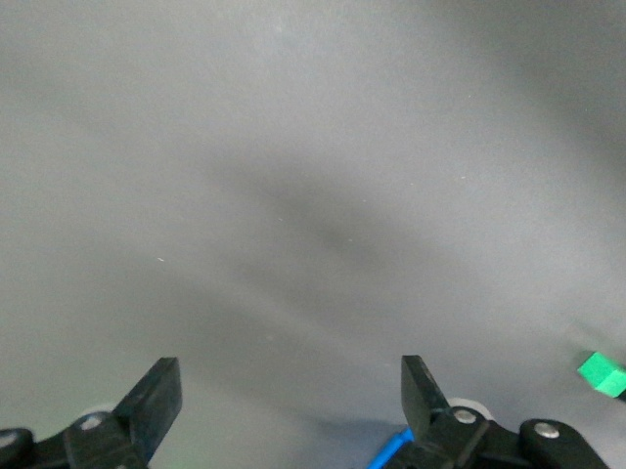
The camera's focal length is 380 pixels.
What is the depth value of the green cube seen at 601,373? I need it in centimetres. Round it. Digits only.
48
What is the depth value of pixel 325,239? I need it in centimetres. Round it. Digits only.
42
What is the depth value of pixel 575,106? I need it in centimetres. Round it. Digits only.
37
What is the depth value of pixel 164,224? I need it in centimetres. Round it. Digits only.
41
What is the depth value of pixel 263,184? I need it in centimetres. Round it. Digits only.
39
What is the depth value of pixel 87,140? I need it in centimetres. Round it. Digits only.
37
